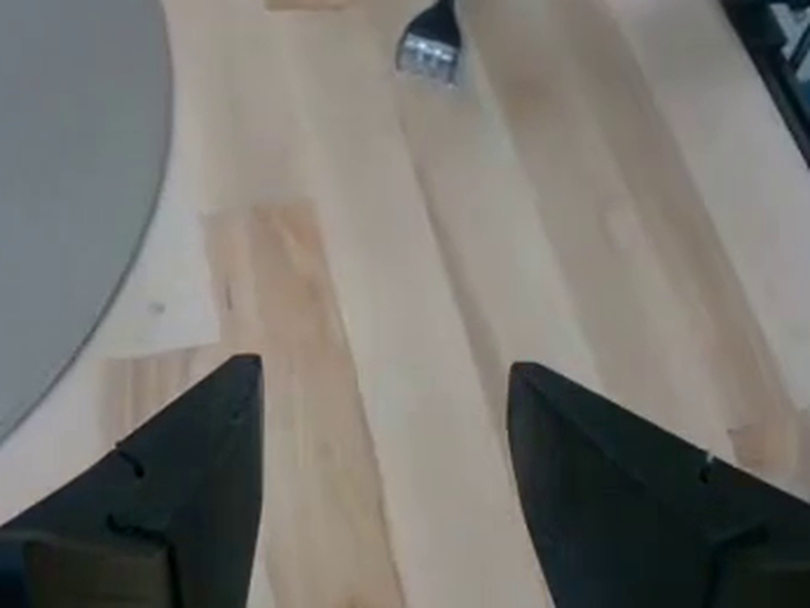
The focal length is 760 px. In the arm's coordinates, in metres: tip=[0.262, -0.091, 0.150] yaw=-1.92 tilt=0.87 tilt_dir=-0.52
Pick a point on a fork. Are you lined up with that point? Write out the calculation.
Fork: pixel (434, 43)
Spot straight below the gripper: (283, 532)
Error right in the picture ≈ 0.051 m
Error up in the picture ≈ 0.178 m
Picture right, in the arm's axes = (cos(yaw), sin(yaw)) = (cos(-1.92), sin(-1.92)) = (-0.342, -0.940)
Picture up, in the arm's axes = (-sin(yaw), cos(yaw)) = (0.940, -0.342)
Move = error right · picture right + error up · picture up = 0.051 · (-0.342, -0.940) + 0.178 · (0.940, -0.342) = (0.150, -0.109) m
Target = tip + move = (0.262, -0.091) + (0.150, -0.109) = (0.412, -0.200) m
Distance to move = √(0.150² + (-0.109)²) = 0.185 m
Lined up (within 0.02 m)? 0.185 ≥ 0.02, so no
